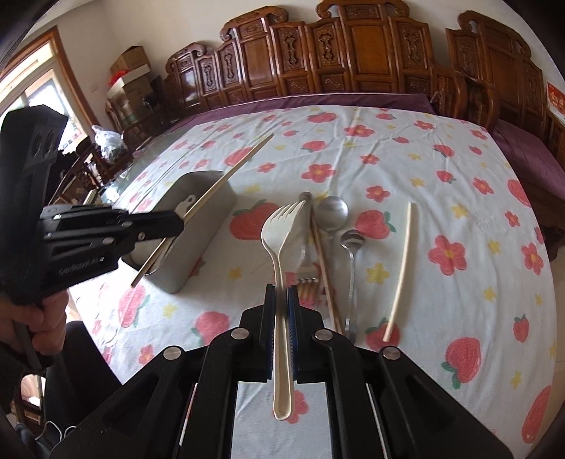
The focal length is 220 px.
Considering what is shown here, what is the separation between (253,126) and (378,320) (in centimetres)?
60.1

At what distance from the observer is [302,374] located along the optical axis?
0.067 metres

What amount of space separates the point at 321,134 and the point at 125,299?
52.0 cm

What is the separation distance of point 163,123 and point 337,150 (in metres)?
1.892

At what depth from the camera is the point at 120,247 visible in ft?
0.339

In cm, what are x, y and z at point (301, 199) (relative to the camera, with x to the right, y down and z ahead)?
(2.9, -5.7, 31.7)

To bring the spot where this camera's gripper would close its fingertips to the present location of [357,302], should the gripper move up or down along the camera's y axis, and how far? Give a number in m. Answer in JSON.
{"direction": "down", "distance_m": 0.030}

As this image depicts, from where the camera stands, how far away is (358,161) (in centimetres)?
35.4

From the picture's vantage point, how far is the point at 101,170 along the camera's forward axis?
3.989ft

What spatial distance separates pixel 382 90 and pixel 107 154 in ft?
7.027

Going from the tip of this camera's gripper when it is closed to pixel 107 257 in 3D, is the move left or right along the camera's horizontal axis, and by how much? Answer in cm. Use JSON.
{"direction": "left", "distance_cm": 10.1}

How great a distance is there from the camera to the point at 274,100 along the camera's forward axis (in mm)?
1107

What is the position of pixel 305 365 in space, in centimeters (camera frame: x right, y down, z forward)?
(0.9, 4.6, 6.8)

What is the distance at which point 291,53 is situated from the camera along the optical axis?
3.109 feet

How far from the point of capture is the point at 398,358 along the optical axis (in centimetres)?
6.2

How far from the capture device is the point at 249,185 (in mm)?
387

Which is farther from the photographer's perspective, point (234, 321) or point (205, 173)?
point (205, 173)

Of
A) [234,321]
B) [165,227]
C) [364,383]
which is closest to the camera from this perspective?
[364,383]

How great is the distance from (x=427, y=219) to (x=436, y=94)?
0.928m

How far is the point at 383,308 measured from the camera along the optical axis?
0.645ft

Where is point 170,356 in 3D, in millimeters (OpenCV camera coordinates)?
(-40, 42, 62)

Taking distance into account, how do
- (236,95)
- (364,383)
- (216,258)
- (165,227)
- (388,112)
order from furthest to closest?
(236,95) > (388,112) > (216,258) > (165,227) > (364,383)

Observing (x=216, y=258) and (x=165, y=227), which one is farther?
(x=216, y=258)

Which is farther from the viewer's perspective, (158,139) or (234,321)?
(158,139)

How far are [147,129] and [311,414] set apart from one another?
2116 mm

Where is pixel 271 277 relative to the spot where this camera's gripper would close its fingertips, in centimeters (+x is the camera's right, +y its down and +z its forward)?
(-1.3, 1.0, 12.7)

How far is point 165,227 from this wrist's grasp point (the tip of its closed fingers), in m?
0.101
